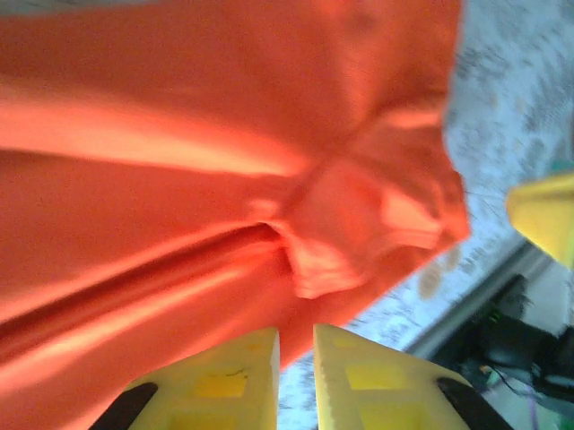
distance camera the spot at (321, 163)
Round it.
20 cm
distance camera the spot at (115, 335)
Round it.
17 cm
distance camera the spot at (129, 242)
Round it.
16 cm
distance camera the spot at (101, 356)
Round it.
16 cm
